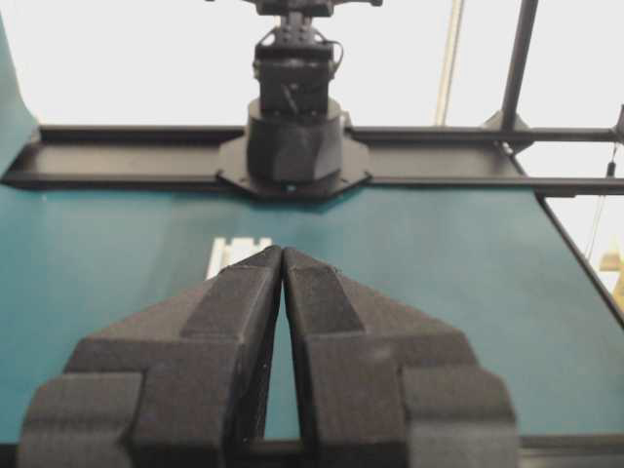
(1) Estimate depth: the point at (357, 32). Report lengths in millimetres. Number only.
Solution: 1134
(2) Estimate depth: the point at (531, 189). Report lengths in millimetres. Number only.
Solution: 837
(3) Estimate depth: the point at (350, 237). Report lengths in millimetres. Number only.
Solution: 728
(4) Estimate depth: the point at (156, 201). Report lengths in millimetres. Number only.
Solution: 787
